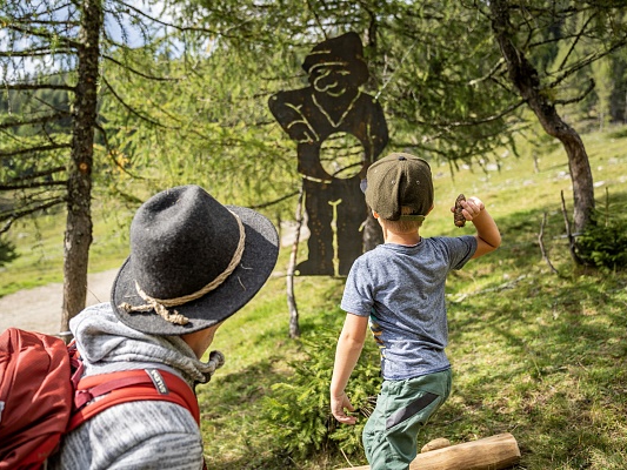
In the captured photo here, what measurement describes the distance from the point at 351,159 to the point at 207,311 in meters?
7.52

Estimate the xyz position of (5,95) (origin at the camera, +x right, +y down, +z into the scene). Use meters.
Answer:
(-2.41, -1.09, 3.90)

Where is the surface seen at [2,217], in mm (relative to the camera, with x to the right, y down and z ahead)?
(-2817, -155, 4513)

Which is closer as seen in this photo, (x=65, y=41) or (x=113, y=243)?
(x=65, y=41)

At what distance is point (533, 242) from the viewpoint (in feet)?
27.3

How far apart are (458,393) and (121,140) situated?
4.80m

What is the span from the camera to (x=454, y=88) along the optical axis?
646 centimetres

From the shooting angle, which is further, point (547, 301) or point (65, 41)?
point (547, 301)

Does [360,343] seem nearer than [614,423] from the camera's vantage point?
Yes

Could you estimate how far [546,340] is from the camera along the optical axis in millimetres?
4711

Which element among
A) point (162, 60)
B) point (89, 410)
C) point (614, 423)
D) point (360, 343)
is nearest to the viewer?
point (89, 410)

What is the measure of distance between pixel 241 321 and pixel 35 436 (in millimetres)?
7609

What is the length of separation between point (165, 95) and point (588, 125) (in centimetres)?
6132

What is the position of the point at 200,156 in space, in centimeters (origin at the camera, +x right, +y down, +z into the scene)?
(-141, -97, 623)

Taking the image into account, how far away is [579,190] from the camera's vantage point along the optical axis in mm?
6443

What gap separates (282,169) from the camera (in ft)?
25.2

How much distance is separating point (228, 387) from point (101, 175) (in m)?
2.76

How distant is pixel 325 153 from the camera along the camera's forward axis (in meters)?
6.83

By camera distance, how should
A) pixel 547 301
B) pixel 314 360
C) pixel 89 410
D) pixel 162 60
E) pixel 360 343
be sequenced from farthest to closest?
pixel 162 60
pixel 547 301
pixel 314 360
pixel 360 343
pixel 89 410

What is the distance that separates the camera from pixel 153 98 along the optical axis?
6210mm

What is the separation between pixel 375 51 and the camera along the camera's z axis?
6.17 meters

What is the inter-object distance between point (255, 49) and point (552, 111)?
367 cm

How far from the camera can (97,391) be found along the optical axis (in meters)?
1.30
